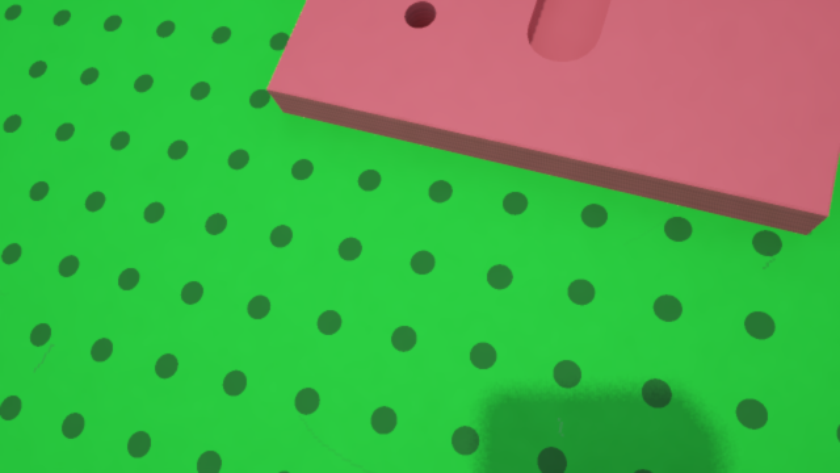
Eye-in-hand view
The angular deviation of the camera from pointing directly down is 22 deg.
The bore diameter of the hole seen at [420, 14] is 9 millimetres.
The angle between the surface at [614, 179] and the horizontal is 90 deg.
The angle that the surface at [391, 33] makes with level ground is 0 deg.
